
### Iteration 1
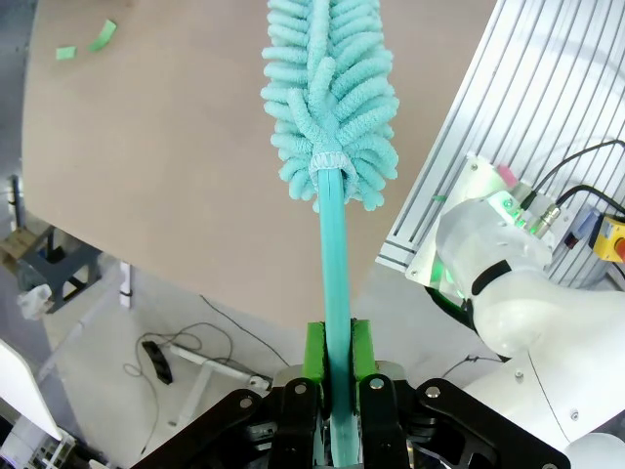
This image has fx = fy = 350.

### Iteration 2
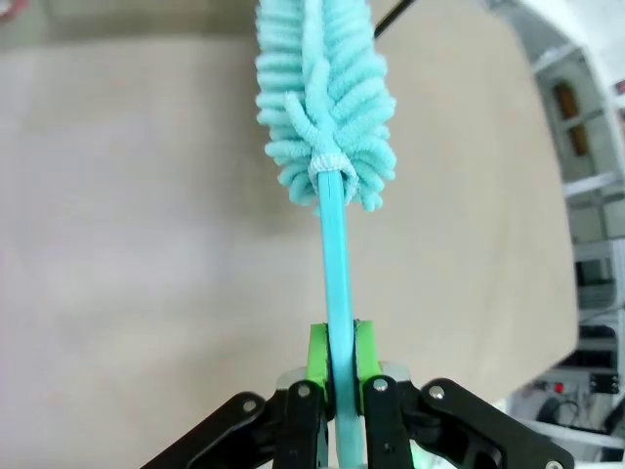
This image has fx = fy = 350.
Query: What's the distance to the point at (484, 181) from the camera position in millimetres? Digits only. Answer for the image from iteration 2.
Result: 404
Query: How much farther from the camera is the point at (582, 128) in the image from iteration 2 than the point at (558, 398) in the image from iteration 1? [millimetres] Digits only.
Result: 1756
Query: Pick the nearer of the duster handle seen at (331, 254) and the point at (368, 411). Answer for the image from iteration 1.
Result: point at (368, 411)
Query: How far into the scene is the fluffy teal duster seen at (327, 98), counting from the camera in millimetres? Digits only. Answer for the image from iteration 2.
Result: 133
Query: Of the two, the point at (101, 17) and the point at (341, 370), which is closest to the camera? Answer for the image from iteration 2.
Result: point at (341, 370)
